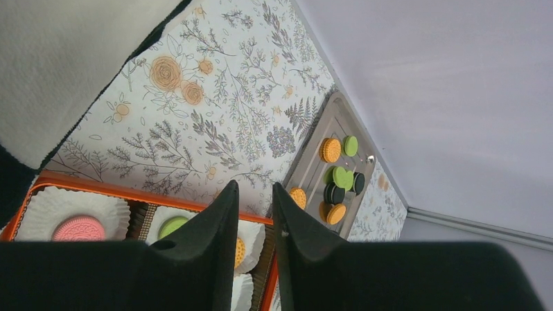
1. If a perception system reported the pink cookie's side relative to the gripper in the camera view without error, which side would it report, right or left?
Left.
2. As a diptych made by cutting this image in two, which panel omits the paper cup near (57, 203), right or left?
Right.
